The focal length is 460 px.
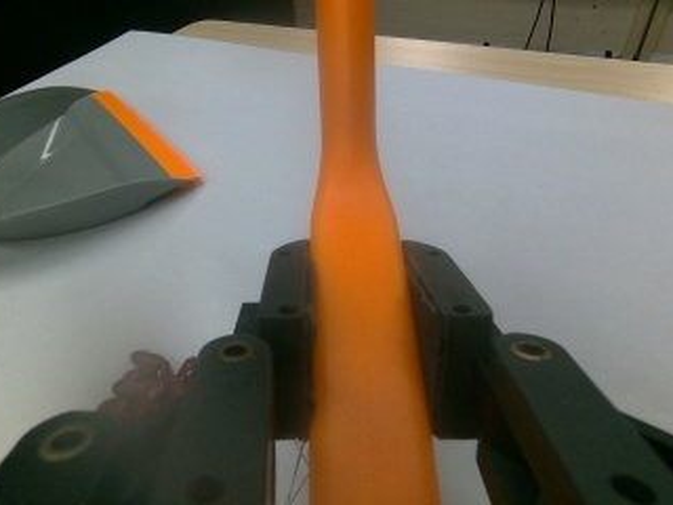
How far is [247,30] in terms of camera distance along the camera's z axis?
0.515 metres

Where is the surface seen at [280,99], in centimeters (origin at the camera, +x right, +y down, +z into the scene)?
(-4.2, -11.5, 34.2)

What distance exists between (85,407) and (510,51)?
408 mm

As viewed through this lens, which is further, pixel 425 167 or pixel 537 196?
pixel 425 167

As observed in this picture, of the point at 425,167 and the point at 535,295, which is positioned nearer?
the point at 535,295

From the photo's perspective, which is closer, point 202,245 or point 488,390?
point 488,390

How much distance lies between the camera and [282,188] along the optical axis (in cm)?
26.3

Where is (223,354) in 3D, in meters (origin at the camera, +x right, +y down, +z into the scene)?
(-0.018, 0.016, 0.071)

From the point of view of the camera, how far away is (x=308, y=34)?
0.478m

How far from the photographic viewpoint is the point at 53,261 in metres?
0.240

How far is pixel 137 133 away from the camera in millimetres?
318

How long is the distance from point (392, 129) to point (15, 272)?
0.768 feet

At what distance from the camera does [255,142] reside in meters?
0.304

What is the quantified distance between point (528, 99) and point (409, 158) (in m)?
0.098

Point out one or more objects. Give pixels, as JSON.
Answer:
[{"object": "brush", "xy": [354, 230]}]

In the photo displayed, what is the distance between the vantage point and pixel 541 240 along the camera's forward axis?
8.33 inches

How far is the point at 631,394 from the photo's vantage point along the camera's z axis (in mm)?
157

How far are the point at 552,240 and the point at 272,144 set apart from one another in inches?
7.02
